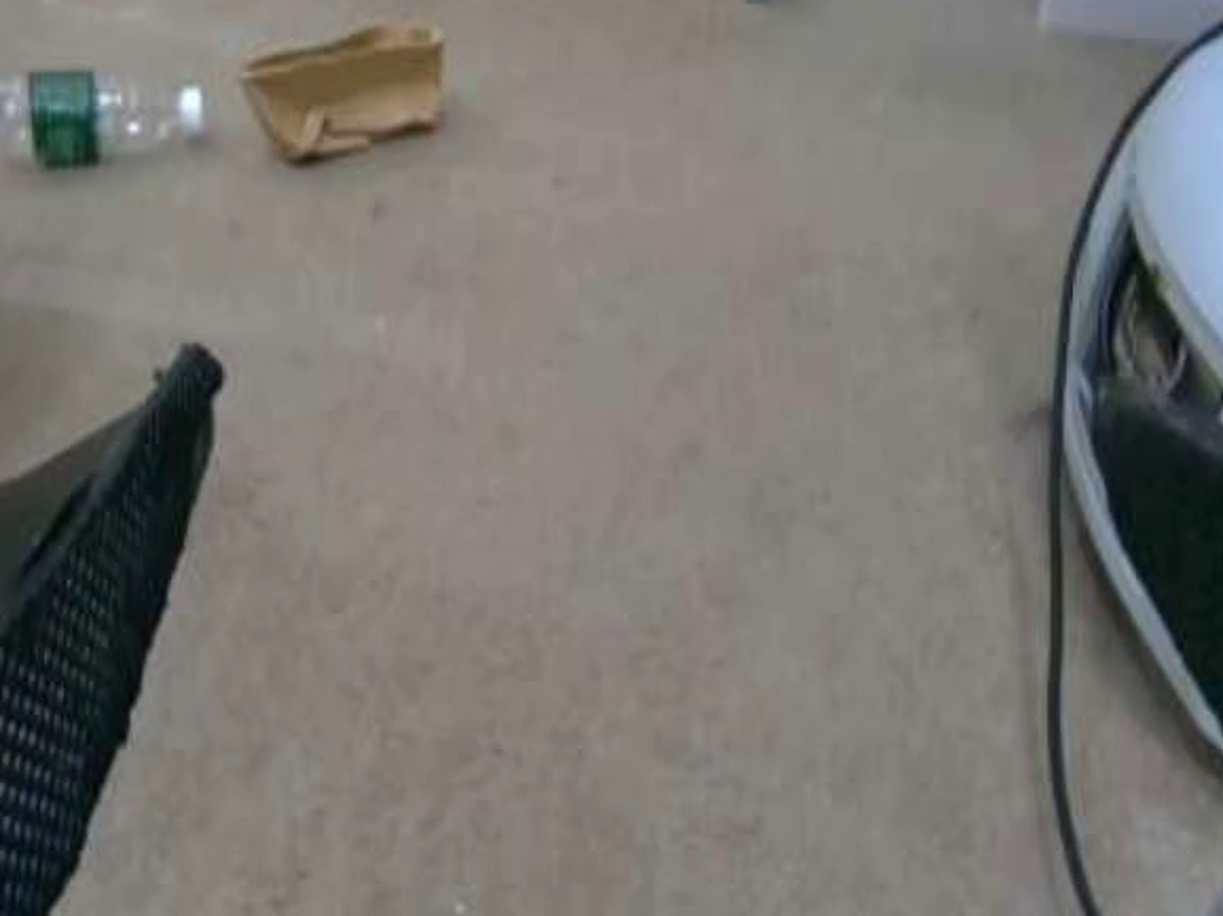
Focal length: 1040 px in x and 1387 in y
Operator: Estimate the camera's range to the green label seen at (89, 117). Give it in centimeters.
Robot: It's about 91 cm away.
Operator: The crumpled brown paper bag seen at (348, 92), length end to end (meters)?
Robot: close to 0.19 m
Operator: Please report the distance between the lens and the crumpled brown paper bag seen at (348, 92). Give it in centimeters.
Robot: Roughly 98 cm from the viewpoint.
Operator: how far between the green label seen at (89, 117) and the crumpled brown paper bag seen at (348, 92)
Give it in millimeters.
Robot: That's roughly 226 mm.
